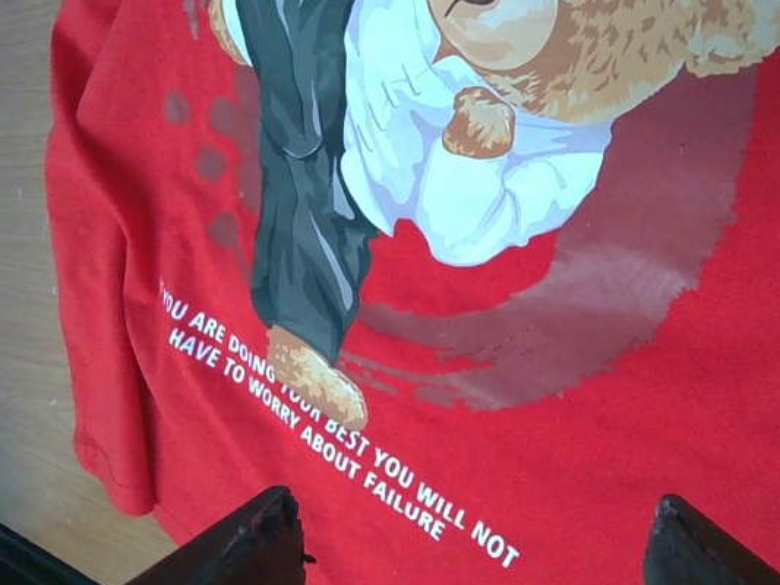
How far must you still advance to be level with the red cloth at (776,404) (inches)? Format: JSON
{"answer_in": 2.6}
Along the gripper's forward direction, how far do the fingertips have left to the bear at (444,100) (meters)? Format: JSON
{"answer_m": 0.142}
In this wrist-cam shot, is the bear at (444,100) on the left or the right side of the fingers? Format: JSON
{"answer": "left"}
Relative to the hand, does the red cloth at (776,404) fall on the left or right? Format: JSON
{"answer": "right"}
